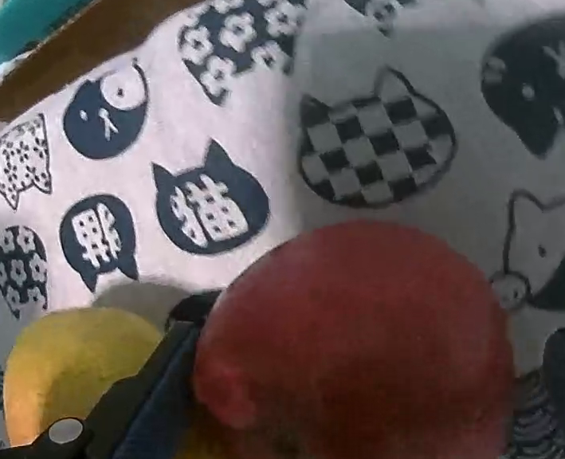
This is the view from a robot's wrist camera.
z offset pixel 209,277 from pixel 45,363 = 42 mm
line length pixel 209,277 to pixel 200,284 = 5 mm
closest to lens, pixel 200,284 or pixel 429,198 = pixel 429,198
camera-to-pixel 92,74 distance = 156 mm
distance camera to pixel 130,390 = 90 mm
